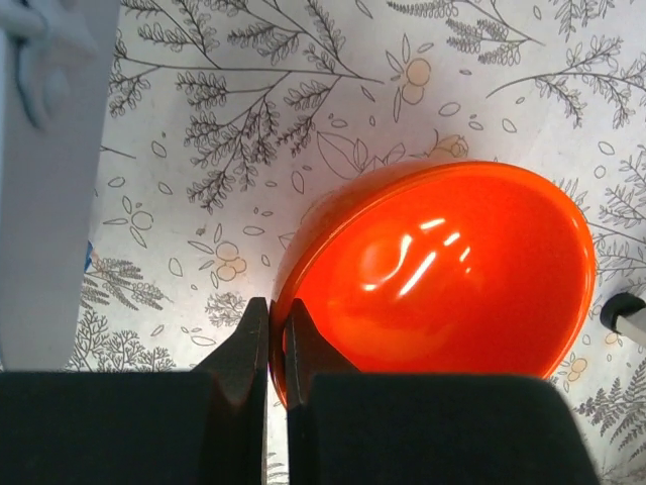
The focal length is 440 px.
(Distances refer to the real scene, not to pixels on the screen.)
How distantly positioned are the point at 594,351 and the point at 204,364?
0.259m

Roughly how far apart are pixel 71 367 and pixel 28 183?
6.18 inches

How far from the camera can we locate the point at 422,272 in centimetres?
17.6

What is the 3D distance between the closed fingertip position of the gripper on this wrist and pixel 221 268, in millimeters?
48

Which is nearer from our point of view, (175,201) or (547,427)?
(547,427)

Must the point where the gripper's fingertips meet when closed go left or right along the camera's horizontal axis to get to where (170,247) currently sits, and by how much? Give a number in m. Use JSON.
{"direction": "left", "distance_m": 0.049}

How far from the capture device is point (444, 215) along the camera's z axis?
16.4 centimetres

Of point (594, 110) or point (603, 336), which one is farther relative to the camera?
point (603, 336)

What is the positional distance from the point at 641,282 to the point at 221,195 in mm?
236

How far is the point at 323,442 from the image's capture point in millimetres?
33

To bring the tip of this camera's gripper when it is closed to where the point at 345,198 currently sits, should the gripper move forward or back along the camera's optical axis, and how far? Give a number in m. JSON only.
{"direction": "back", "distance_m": 0.019}

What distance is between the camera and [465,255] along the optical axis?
0.173 meters

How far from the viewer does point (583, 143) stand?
0.693ft

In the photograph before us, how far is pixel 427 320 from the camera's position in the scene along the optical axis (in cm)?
18.1

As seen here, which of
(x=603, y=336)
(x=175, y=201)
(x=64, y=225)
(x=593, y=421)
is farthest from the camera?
(x=593, y=421)

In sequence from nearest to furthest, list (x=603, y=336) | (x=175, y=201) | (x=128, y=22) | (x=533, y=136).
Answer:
(x=128, y=22) < (x=175, y=201) < (x=533, y=136) < (x=603, y=336)

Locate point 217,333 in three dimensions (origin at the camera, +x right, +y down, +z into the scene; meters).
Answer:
(-0.049, 0.042, 0.195)

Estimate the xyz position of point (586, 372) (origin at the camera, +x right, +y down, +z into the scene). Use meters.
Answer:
(0.158, 0.078, 0.271)

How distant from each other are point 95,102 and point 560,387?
29.2cm

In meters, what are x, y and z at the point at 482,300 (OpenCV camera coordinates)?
(0.063, 0.023, 0.176)

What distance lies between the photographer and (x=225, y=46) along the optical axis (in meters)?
0.155

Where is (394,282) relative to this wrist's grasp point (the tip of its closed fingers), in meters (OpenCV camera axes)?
(0.043, -0.004, 0.029)

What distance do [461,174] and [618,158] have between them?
144 millimetres

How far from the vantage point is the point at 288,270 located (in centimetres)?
12.3

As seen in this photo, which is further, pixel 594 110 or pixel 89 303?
pixel 594 110

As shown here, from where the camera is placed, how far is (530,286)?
0.544ft

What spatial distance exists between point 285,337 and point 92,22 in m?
0.073
